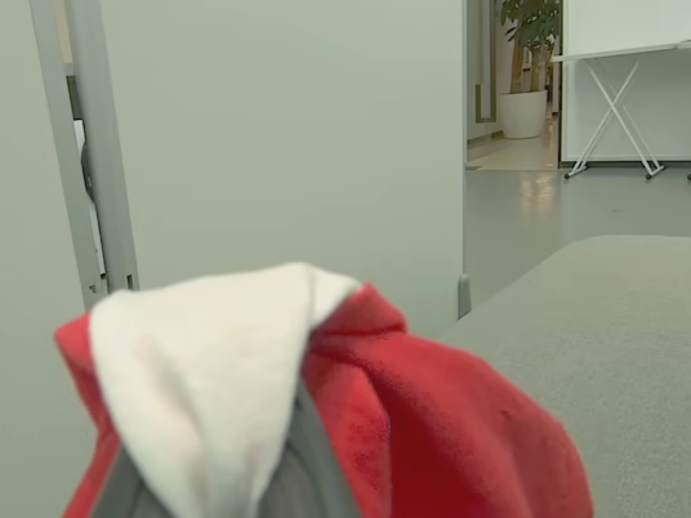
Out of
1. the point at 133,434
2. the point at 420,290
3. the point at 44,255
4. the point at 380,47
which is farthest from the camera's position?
the point at 420,290

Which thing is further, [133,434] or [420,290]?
[420,290]

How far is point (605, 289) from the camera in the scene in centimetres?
100.6

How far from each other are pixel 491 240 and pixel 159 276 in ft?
7.321

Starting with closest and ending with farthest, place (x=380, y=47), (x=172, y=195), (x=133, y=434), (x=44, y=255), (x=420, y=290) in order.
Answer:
(x=133, y=434), (x=44, y=255), (x=172, y=195), (x=380, y=47), (x=420, y=290)

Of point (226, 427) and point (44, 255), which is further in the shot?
point (44, 255)

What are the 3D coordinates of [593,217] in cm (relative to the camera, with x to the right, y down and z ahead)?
(107.0, -18.1, 308.0)

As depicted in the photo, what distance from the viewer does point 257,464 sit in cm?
7.0

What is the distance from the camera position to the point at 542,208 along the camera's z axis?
3291 mm

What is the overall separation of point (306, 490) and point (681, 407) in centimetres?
69.5

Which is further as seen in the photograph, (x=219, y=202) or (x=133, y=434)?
(x=219, y=202)

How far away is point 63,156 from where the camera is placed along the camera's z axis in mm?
647

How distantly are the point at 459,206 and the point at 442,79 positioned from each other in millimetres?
287

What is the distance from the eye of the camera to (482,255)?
2631 millimetres

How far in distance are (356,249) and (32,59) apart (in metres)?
0.676

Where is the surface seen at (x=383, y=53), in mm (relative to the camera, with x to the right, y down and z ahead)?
(63, -361, 1162)

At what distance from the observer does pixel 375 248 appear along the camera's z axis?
1.215 metres

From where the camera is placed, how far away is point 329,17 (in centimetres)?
101.9

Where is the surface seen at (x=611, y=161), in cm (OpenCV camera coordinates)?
(144.6, -53.6, 389.7)

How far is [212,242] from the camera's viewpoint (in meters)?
0.854

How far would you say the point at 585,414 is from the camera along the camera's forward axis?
0.663m

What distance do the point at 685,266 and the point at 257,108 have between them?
70.7 cm

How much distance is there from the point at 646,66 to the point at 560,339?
10.806ft
